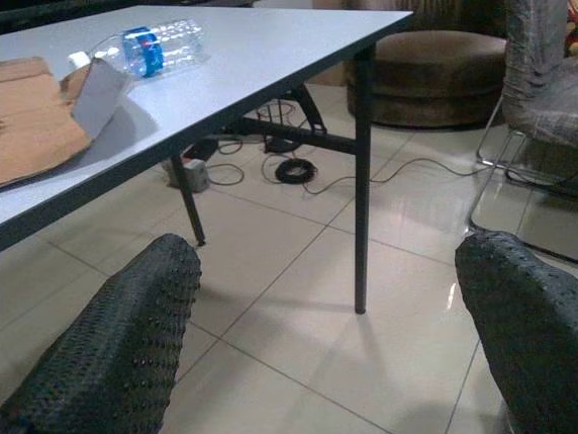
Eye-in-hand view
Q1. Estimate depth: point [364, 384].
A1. 35.3 inches.

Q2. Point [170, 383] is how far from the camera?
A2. 3.3 inches.

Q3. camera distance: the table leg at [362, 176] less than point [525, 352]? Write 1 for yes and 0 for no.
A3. 0

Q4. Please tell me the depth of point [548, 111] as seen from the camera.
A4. 39.7 inches.

